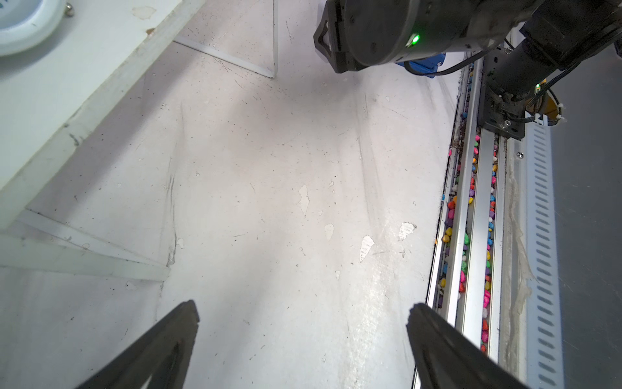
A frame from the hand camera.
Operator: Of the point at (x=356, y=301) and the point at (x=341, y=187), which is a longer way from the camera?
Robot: The point at (x=341, y=187), by depth.
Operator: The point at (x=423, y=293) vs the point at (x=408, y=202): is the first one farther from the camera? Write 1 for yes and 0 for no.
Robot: 0
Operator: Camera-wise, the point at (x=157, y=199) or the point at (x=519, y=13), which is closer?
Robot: The point at (x=519, y=13) is closer.
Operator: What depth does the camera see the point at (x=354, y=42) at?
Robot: I'd estimate 150 millimetres.
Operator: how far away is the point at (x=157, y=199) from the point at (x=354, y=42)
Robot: Approximately 248 millimetres.
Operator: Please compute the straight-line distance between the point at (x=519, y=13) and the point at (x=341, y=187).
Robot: Just about 200 millimetres.
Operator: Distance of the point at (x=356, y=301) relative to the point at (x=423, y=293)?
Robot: Looks like 79 millimetres.
